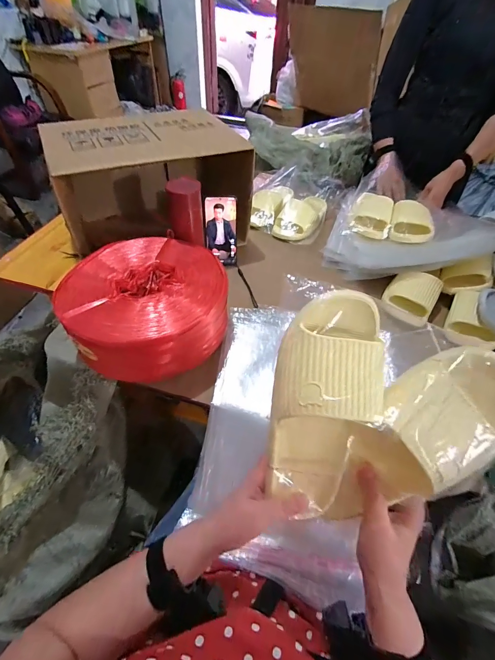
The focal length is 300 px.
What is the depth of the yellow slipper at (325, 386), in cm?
30.5
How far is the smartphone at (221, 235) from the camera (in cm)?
72.1
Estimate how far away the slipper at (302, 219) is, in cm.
89.7
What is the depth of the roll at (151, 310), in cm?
58.0
